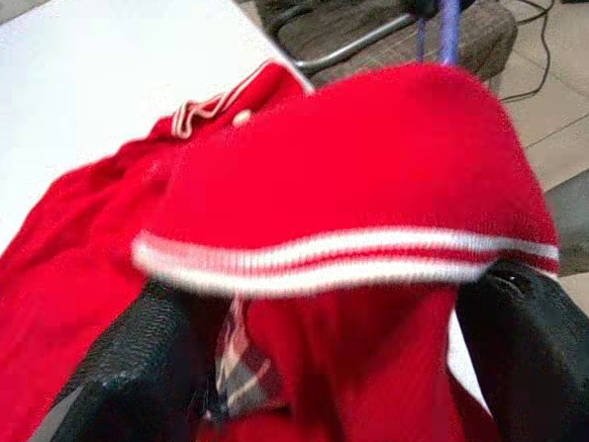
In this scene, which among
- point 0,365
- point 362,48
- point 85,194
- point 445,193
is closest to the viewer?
point 445,193

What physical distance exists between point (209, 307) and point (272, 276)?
1.9 centimetres

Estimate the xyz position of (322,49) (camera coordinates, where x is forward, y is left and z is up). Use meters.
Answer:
(0.897, -0.064, 0.380)

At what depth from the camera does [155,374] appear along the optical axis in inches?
2.27

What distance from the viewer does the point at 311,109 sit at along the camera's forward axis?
0.245 feet

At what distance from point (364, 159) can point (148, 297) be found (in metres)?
0.043

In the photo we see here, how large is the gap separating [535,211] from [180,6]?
0.560 meters

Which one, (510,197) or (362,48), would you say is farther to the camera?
(362,48)

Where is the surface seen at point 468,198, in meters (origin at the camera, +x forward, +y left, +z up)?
(0.065, -0.029, 0.004)

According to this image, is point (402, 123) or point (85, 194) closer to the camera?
point (402, 123)

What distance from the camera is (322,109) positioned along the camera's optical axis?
7.4 centimetres

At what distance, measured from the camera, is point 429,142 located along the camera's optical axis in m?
0.068

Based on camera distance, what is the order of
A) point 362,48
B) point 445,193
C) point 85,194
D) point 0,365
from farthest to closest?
point 362,48 > point 85,194 > point 0,365 > point 445,193

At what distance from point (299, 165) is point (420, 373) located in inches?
1.70

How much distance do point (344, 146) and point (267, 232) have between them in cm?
2.0

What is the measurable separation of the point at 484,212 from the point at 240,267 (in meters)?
0.041

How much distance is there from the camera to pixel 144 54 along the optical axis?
1.575 feet

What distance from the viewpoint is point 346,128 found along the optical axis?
0.070 metres

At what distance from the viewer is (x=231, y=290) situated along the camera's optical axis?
65mm

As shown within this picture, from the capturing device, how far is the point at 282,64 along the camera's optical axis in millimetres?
351

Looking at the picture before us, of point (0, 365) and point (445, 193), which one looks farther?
point (0, 365)

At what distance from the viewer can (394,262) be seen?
2.35 inches

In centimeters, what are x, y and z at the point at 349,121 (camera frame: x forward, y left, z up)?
(7.1, -1.0, 1.7)
